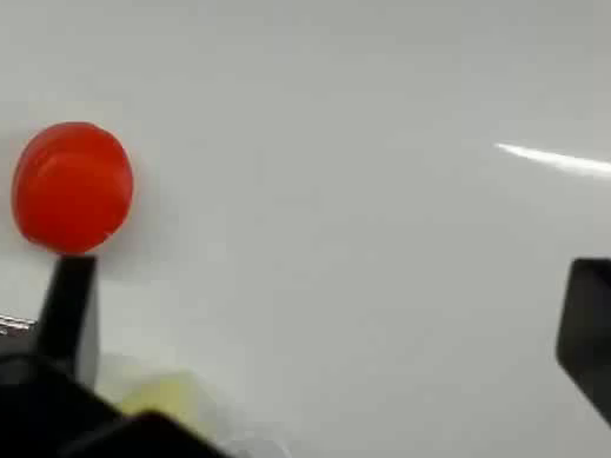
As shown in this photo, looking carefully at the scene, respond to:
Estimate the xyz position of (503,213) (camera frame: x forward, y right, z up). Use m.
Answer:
(0.481, 0.102, 0.009)

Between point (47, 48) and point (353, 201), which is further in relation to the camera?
point (353, 201)

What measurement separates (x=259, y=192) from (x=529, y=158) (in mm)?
145

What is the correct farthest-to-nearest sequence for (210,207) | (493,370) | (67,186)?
(493,370) → (210,207) → (67,186)

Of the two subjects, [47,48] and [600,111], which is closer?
[47,48]

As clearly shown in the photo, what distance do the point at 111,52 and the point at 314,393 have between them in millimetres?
209

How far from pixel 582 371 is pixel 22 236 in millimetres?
312

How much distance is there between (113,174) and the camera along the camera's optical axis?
38.0 cm

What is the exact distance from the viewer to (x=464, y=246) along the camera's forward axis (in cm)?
47.9

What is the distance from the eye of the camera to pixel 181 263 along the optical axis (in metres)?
0.439

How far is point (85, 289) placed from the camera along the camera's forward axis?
138 mm

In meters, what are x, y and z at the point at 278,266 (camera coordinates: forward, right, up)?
(0.453, -0.015, -0.019)

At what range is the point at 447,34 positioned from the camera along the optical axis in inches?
17.94

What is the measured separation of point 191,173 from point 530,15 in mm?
193

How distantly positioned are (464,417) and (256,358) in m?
0.124

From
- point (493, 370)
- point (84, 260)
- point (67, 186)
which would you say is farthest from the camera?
point (493, 370)

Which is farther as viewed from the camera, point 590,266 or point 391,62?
point 391,62

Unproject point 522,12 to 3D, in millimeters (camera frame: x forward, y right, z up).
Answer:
(464, 109, 112)

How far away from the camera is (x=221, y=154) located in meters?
0.435

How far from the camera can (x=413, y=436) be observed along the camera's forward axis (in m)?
0.493

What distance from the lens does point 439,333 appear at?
485mm

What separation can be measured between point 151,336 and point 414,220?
151 mm

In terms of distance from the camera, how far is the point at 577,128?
48.3 cm
